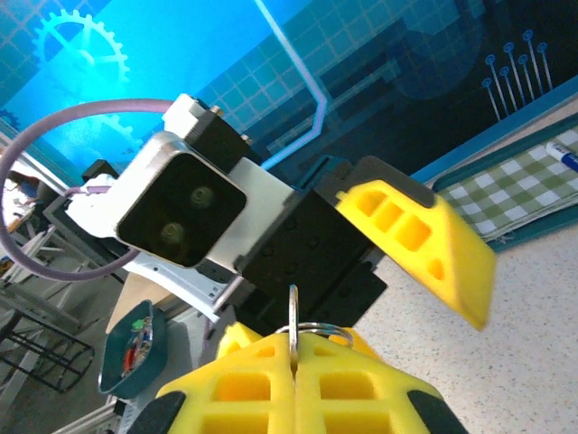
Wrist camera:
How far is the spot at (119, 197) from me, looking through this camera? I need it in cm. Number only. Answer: 14
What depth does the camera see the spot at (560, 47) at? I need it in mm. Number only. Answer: 680
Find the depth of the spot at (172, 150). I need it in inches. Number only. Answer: 5
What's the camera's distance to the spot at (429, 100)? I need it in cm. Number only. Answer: 71
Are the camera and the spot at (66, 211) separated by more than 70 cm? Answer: No.
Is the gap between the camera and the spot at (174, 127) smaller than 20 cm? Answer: Yes.
